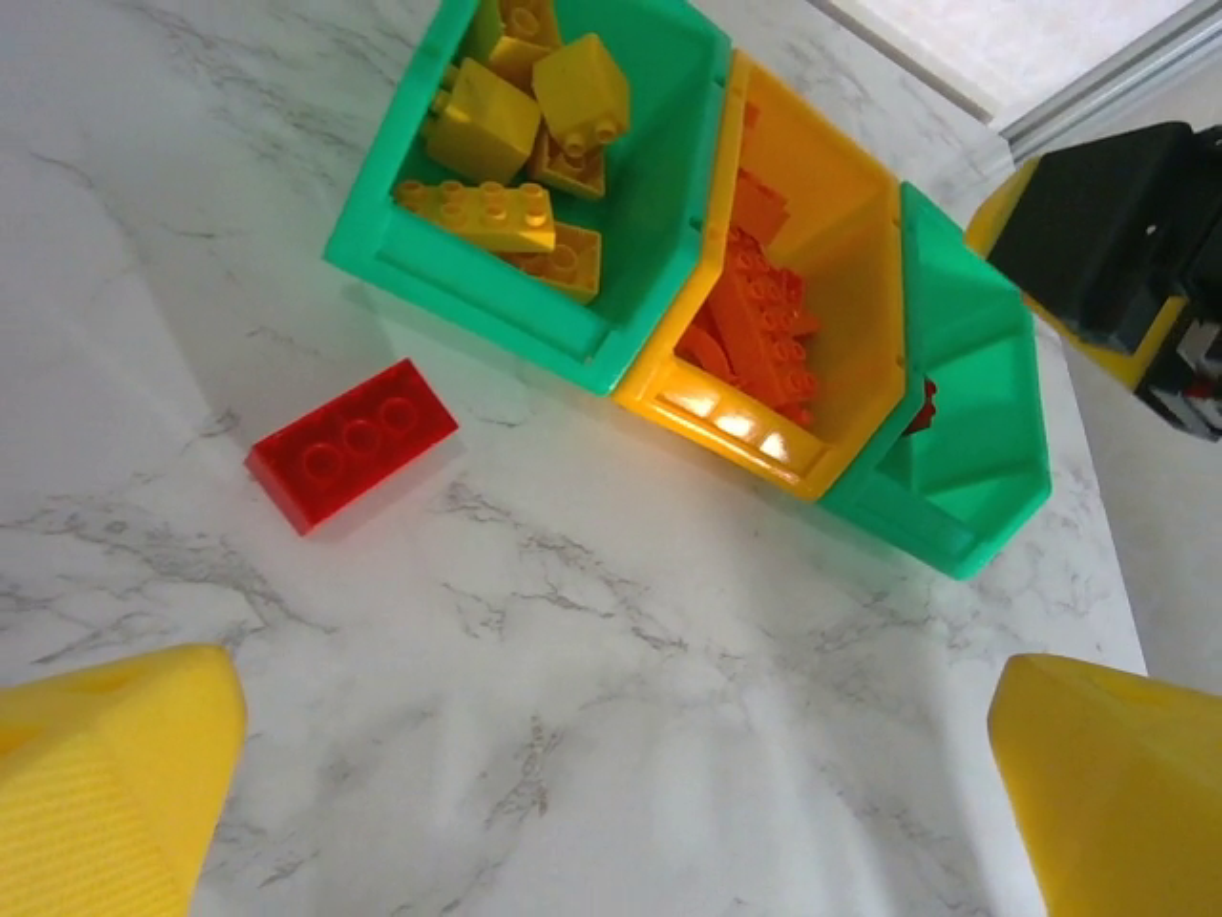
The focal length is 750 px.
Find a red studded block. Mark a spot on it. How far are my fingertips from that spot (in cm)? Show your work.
Where the fingertips would meet: pixel (615, 688), depth ≈ 9.5 cm
Red studded block: pixel (354, 440), depth ≈ 25.1 cm
Forward = object depth − fingertip depth = 25.1 − 9.5 = 15.6 cm
Right of the fingertips ≈ -8.6 cm
Down from the fingertips ≈ -3.5 cm
Straight-line distance = √(forward² + right² + down²) = √(15.6² + (-8.6)² + (-3.5)²) = 18.2 cm
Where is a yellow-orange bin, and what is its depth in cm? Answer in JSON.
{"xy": [837, 239], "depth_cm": 41.5}
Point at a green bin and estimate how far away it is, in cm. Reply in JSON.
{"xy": [673, 52], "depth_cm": 34.6}
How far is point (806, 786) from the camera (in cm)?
33.9
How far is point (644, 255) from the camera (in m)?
0.304
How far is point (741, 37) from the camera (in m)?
0.505
